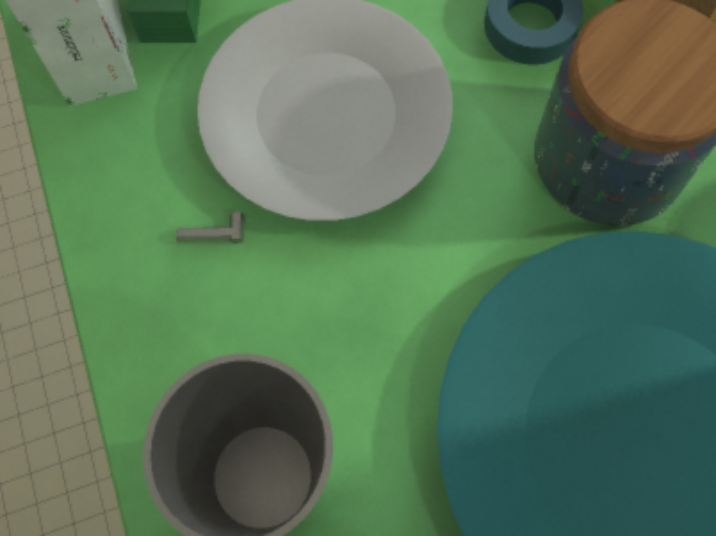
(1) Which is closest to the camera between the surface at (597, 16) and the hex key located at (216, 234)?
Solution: The surface at (597, 16).
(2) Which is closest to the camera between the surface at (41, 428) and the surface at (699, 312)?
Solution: The surface at (699, 312).
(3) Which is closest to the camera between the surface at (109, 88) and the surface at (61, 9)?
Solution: The surface at (61, 9).
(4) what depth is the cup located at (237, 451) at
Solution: 47cm.
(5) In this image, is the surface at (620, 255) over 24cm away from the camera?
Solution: yes
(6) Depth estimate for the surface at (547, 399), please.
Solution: Approximately 48cm.
